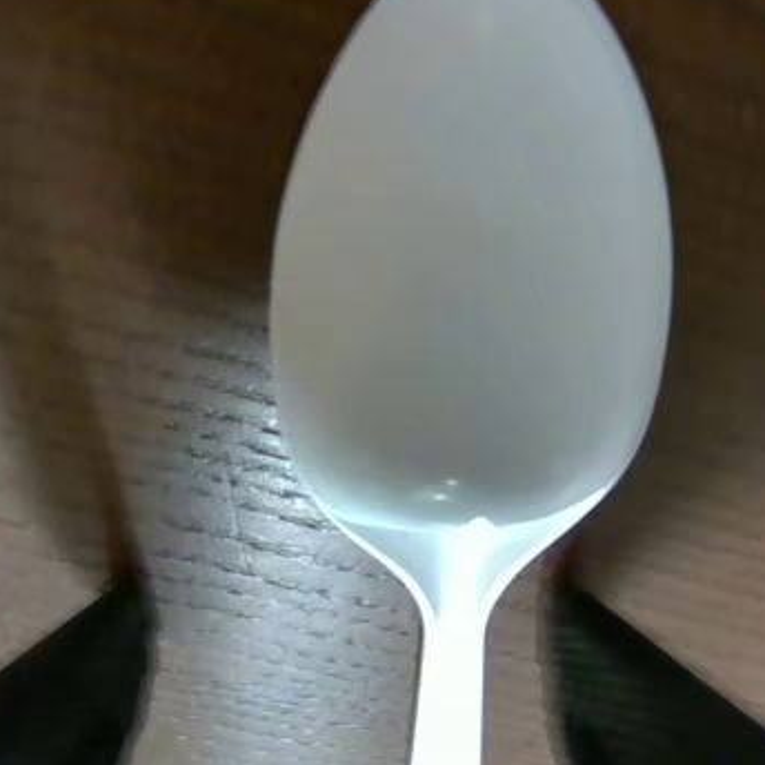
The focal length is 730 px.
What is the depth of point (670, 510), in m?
0.087
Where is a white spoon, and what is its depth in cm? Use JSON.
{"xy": [470, 314], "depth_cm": 6.4}
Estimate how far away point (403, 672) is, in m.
0.105
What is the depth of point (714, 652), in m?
0.104
